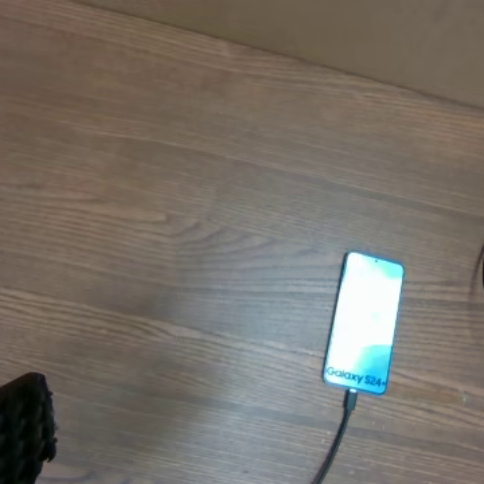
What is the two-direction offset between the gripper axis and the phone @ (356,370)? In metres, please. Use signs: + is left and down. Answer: -0.107, 0.279
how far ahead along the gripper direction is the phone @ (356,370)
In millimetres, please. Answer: 315
